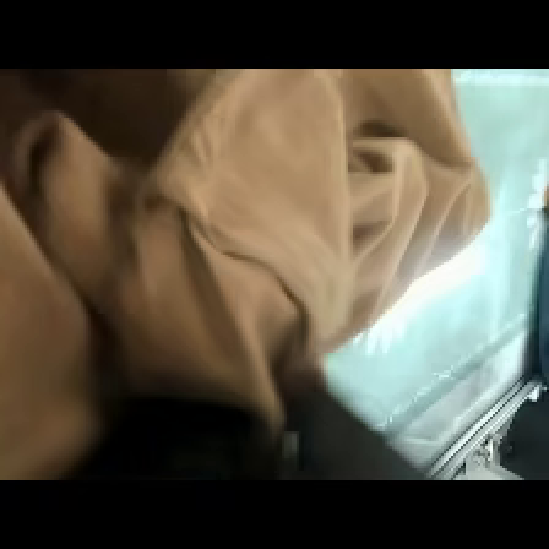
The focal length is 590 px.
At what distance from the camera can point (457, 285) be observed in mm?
462

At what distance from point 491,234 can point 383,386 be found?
186 mm

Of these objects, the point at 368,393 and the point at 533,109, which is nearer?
the point at 368,393

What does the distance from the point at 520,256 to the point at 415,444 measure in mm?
228

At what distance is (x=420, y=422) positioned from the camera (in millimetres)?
445

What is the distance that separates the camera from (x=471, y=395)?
516 millimetres

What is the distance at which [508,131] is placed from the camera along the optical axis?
1.603 ft

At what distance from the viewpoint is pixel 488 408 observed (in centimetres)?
55.0

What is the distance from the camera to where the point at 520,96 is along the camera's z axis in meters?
0.496

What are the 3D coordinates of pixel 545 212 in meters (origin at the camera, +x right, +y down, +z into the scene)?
(0.287, -0.071, 0.583)

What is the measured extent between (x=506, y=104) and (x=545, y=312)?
0.246 meters

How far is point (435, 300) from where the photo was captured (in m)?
0.436

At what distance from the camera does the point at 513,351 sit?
22.87 inches

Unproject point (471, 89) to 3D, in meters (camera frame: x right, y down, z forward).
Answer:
(0.158, -0.143, 0.431)

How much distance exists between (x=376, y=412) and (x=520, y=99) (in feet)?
0.984

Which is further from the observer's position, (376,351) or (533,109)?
(533,109)

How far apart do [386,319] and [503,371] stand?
0.242 metres

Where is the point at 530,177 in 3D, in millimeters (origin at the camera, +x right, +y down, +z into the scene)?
(252, -98, 541)

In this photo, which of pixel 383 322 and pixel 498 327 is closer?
pixel 383 322

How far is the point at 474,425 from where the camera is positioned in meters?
0.527
